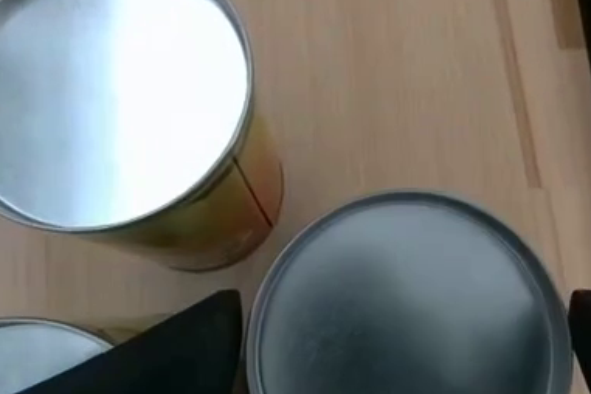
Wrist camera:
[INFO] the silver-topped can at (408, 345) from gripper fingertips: 18 millimeters.
